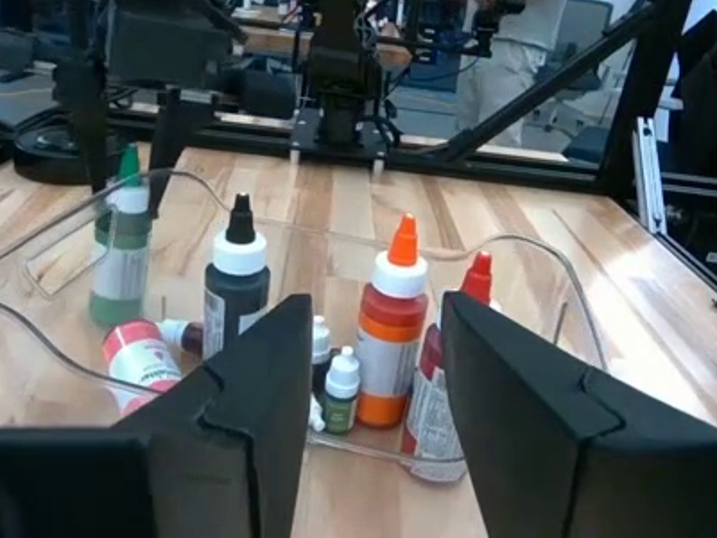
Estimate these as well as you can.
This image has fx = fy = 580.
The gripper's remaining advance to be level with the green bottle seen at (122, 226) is 0.244 meters.
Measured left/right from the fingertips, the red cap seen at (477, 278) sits 0.058 meters to the right.
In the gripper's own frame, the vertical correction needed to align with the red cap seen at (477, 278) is 0.061 meters down.
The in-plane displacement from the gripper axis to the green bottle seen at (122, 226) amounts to 0.141 meters to the left and 0.072 meters down.
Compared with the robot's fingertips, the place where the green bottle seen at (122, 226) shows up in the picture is higher.
